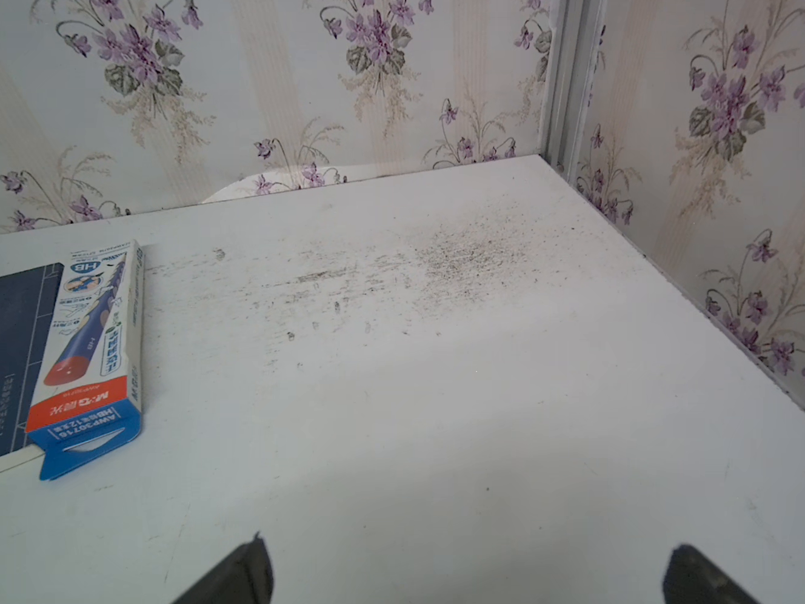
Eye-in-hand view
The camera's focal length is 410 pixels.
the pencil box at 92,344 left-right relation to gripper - left
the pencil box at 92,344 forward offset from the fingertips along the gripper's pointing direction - 17.0 centimeters
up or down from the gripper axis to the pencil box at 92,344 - down
